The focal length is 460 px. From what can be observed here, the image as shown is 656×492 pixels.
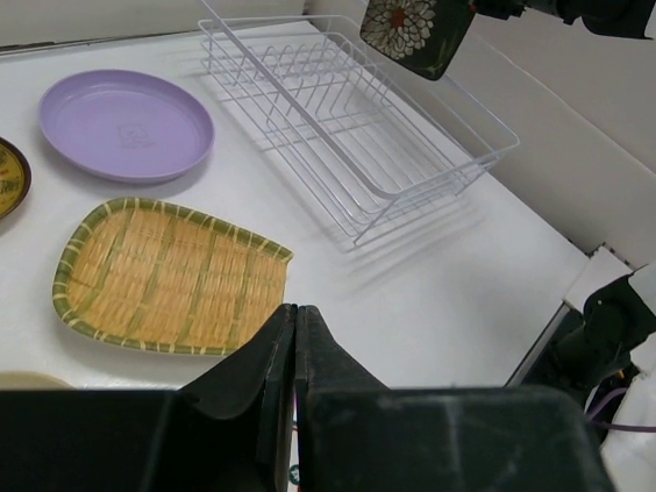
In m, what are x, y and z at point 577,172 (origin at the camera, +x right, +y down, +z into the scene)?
(0.409, -0.120, 0.759)

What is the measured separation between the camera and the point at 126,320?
0.40 m

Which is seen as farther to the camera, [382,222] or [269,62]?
[269,62]

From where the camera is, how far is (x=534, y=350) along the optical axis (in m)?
0.57

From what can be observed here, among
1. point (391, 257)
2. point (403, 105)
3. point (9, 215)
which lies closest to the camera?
point (9, 215)

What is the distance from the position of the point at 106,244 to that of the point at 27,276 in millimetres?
73

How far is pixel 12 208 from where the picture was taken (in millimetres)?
422

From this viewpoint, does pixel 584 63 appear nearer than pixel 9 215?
No

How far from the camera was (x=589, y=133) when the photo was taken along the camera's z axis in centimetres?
72.6

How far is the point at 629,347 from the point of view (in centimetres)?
48.8

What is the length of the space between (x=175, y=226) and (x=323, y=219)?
0.19 m

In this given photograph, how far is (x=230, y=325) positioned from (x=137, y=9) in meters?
0.55

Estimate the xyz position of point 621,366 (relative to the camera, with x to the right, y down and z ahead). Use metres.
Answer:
(0.338, 0.140, 0.524)

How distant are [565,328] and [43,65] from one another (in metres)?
0.77

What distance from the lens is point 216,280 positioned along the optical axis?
1.503ft

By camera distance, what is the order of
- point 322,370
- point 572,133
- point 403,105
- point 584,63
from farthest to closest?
point 403,105 > point 572,133 > point 584,63 > point 322,370

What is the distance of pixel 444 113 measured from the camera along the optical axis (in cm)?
86.3

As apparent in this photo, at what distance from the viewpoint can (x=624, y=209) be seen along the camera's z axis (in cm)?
73.4

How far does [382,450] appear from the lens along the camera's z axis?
0.03m

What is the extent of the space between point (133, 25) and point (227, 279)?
0.49 m

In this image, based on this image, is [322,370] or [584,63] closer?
[322,370]

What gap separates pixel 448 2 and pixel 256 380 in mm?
658

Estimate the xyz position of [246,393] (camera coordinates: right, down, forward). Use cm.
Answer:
(-1.4, 2.5, 7.5)
